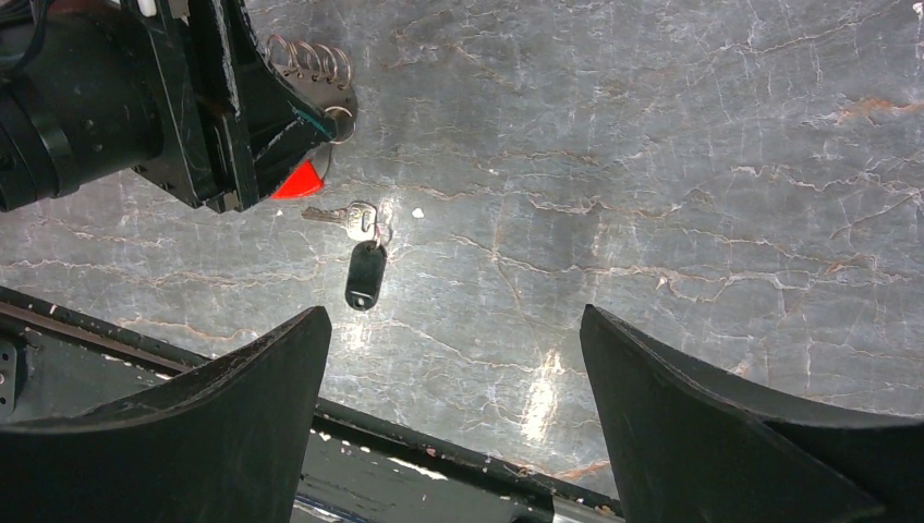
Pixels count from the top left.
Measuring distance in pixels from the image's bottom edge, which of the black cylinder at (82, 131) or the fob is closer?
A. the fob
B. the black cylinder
A
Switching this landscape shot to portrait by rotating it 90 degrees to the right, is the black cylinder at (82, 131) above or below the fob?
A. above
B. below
A
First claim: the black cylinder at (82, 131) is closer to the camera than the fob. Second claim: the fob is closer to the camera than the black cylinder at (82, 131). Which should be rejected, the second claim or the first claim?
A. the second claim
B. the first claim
A
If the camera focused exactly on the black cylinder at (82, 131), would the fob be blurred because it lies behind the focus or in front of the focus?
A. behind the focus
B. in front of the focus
A
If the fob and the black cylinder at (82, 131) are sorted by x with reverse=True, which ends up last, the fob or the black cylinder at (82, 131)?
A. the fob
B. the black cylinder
B
